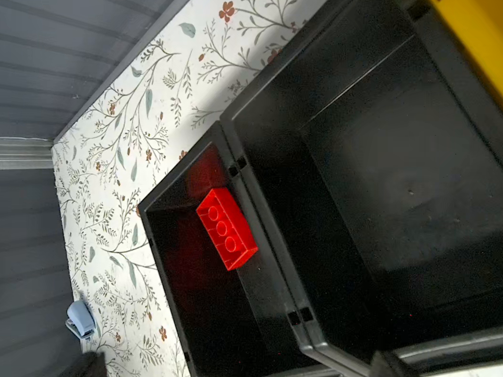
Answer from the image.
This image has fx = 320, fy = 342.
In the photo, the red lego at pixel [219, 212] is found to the left of the gripper.
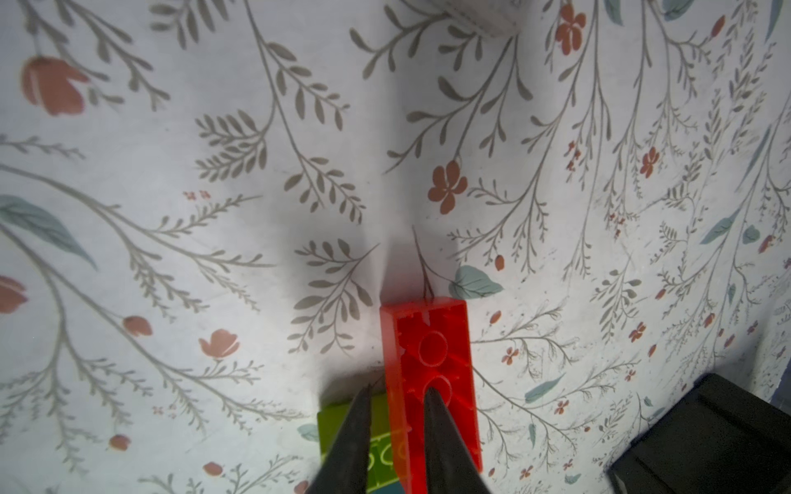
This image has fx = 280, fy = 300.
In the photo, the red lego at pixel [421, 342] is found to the right of the gripper.
